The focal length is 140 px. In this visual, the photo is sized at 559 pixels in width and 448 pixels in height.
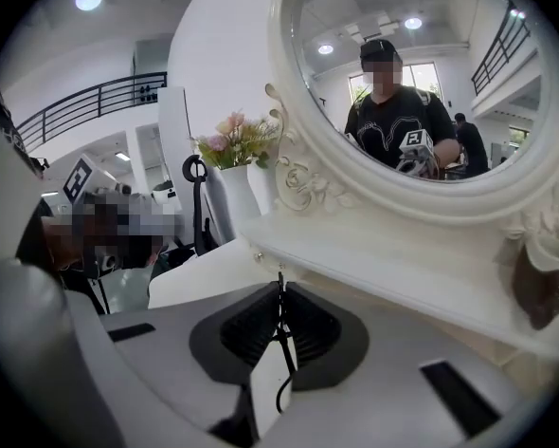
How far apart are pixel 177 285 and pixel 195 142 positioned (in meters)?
0.355

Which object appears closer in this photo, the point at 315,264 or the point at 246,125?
the point at 315,264

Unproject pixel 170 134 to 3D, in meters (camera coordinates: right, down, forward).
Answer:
(-1.000, -0.797, 0.973)

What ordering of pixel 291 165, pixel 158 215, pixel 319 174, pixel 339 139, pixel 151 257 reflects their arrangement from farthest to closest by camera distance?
pixel 291 165 > pixel 319 174 > pixel 339 139 > pixel 151 257 > pixel 158 215

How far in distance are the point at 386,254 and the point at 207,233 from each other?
43.42 inches

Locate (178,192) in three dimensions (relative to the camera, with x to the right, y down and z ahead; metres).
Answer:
(-0.917, -0.278, 1.126)

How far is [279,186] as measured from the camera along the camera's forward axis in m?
0.371

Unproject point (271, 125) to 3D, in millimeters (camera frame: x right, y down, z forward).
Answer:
(-20, -231, 295)

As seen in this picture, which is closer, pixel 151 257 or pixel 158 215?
pixel 158 215

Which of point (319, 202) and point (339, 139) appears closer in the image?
point (339, 139)

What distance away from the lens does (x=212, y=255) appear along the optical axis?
422mm

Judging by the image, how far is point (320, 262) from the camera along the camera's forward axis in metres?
0.196

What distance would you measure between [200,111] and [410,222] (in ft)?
3.677

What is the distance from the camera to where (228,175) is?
35.5 centimetres

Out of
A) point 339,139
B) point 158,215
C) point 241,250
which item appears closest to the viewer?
point 158,215

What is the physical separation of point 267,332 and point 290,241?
0.180 m

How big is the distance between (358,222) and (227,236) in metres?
1.025

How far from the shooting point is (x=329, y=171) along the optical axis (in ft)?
0.826

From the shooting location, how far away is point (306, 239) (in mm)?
264

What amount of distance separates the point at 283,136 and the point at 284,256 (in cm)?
25.5

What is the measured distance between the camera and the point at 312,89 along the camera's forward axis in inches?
8.57

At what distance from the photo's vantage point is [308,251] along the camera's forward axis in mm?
228

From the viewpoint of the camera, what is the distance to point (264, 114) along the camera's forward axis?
297 millimetres
